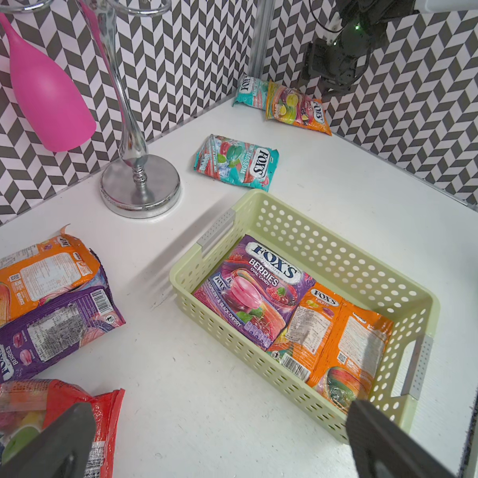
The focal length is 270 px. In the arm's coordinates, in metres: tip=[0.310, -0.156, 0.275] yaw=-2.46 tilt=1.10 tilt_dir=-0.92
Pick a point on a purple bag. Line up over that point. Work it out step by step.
Purple bag: pixel (26, 345)
Going straight down, the gripper lands at: (193, 444)
Gap right in the image ≈ -0.210 m
Gap up in the image ≈ 0.094 m
Image right, in the arm's axes = (cos(yaw), sin(yaw)) = (cos(-2.46), sin(-2.46)) = (-0.777, -0.630)
Image up, in the arm's axes = (-sin(yaw), cos(yaw)) = (0.630, -0.777)
Move = gap right × image right + gap up × image up = -0.210 × (-0.777, -0.630) + 0.094 × (0.630, -0.777) = (0.222, 0.059) m
Goal = tip + move = (0.310, -0.156) + (0.222, 0.059) = (0.532, -0.097) m
Length of the move = √(0.222² + 0.059²) = 0.230 m
Lined up already (within 0.02 m)? 0.230 ≥ 0.02, so no
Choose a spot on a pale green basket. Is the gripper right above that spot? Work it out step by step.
Pale green basket: pixel (334, 261)
Going straight down, the gripper lands at: (193, 444)
Gap right in the image ≈ 0.205 m
Gap up in the image ≈ 0.212 m
Image right, in the arm's axes = (cos(yaw), sin(yaw)) = (cos(-2.46), sin(-2.46)) = (-0.777, -0.630)
Image up, in the arm's axes = (-sin(yaw), cos(yaw)) = (0.630, -0.777)
Move = gap right × image right + gap up × image up = 0.205 × (-0.777, -0.630) + 0.212 × (0.630, -0.777) = (-0.026, -0.294) m
Goal = tip + move = (0.310, -0.156) + (-0.026, -0.294) = (0.284, -0.450) m
Length of the move = √((-0.026)² + (-0.294)²) = 0.295 m
Lined up (within 0.02 m)? 0.295 ≥ 0.02, so no
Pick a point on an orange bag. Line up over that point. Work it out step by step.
Orange bag: pixel (18, 283)
Going straight down, the gripper lands at: (193, 444)
Gap right in the image ≈ -0.231 m
Gap up in the image ≈ 0.160 m
Image right, in the arm's axes = (cos(yaw), sin(yaw)) = (cos(-2.46), sin(-2.46)) = (-0.777, -0.630)
Image up, in the arm's axes = (-sin(yaw), cos(yaw)) = (0.630, -0.777)
Move = gap right × image right + gap up × image up = -0.231 × (-0.777, -0.630) + 0.160 × (0.630, -0.777) = (0.280, 0.021) m
Goal = tip + move = (0.310, -0.156) + (0.280, 0.021) = (0.590, -0.135) m
Length of the move = √(0.280² + 0.021²) = 0.281 m
Lined up already (within 0.02 m)? 0.281 ≥ 0.02, so no
